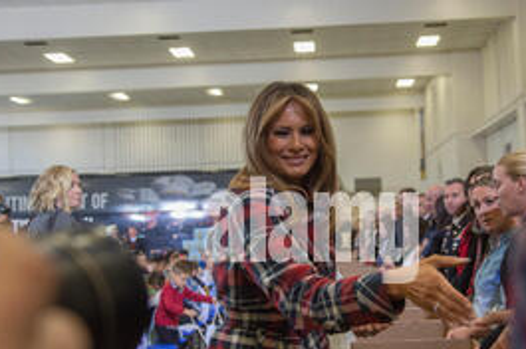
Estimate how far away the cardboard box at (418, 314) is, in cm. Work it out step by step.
Endpoints: (397, 319), (439, 320)
Actual size: about 21.4 cm
Apparent size = sqrt((439 - 397)^2 + (320 - 319)^2) = 42 px
Focal length: about 650 px
Distance from the camera = focal length * actual size / apparent size = 650 * 21.4 / 42 = 331.2 cm
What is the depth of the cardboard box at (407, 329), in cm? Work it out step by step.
Endpoints: (368, 339), (444, 336)
Actual size: about 31.1 cm
Apparent size = sqrt((444 - 368)^2 + (339 - 336)^2) = 76 px
Distance from the camera = focal length * actual size / apparent size = 650 * 31.1 / 76 = 266.0 cm
